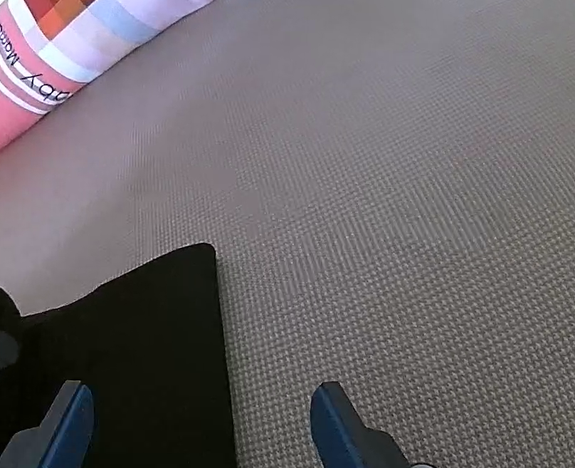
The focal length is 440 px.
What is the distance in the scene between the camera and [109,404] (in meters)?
0.207

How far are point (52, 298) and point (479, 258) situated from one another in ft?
0.920

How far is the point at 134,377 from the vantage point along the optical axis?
0.693 feet

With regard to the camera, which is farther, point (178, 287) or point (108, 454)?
point (178, 287)

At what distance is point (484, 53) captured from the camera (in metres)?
0.237

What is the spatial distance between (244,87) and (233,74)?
1.05 inches

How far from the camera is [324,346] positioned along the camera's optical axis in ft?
0.611

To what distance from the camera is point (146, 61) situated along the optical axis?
42.2 centimetres

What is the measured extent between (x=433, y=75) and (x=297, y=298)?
157mm

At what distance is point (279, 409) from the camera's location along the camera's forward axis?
7.01 inches

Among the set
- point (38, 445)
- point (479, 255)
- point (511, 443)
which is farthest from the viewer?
point (479, 255)

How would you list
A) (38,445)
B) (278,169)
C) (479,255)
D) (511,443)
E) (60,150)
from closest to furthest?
(38,445) → (511,443) → (479,255) → (278,169) → (60,150)

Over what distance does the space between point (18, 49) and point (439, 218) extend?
1.518 ft

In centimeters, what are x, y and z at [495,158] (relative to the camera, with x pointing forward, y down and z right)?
(19.9, -3.8, 10.4)

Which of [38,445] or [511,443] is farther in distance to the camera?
[511,443]

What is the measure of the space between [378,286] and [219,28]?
1.019 feet

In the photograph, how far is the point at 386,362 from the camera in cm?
17.1

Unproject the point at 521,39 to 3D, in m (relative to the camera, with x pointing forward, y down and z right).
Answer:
(0.230, -0.123, 0.153)

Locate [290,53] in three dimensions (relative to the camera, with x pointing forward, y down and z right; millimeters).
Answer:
(315, -136, 7)

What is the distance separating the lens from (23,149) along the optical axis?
1.531ft

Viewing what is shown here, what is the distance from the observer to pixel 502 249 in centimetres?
17.5

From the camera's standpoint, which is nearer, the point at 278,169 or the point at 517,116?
the point at 517,116
